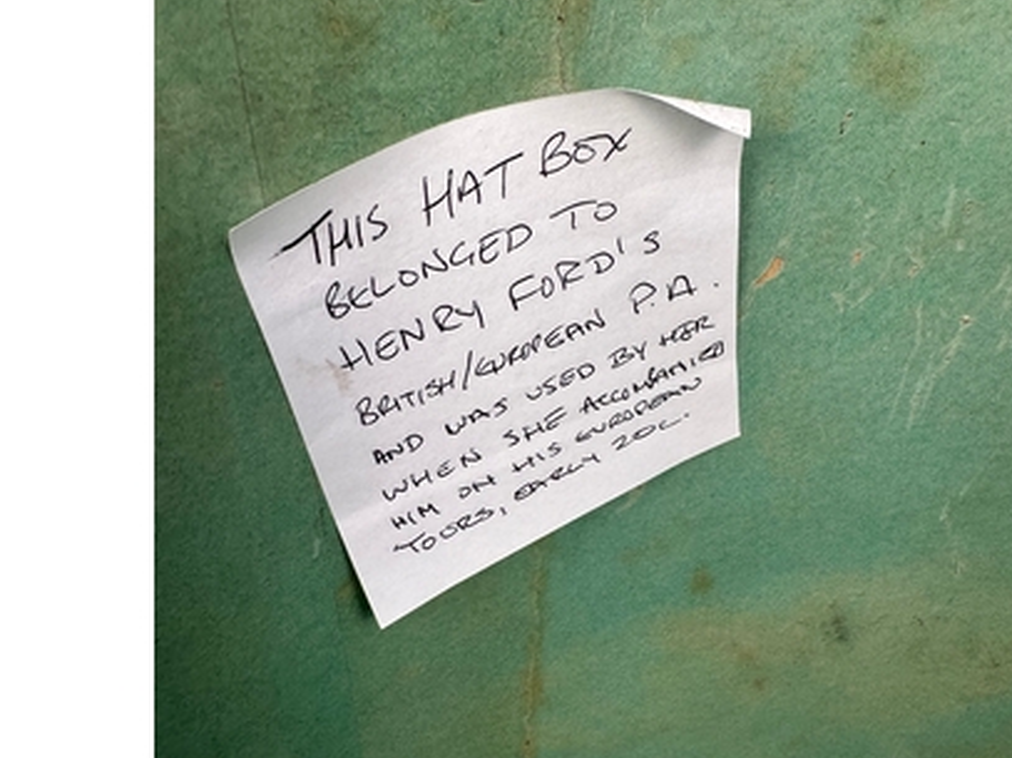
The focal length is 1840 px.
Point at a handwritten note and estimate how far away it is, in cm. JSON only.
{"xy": [503, 324], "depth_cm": 28.3}
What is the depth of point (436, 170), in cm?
26.5
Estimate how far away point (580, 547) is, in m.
0.319
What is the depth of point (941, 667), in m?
0.354
